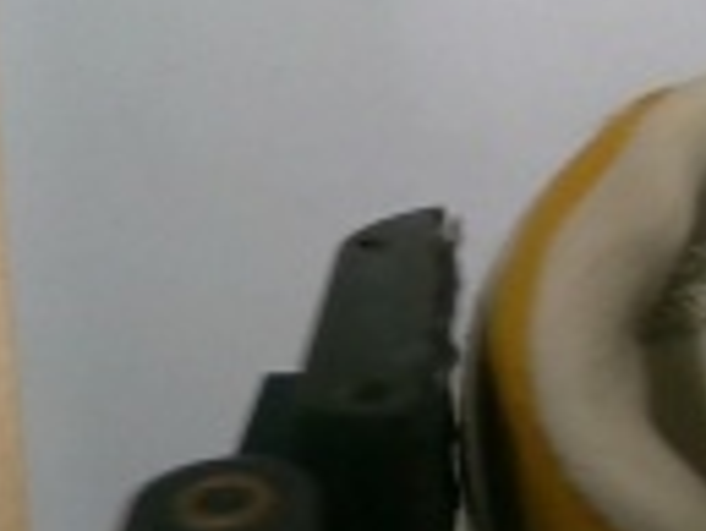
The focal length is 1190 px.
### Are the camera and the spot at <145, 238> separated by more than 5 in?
Yes

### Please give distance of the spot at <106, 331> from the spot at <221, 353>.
Around 0.6 in

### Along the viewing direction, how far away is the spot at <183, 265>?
Around 6.2 in

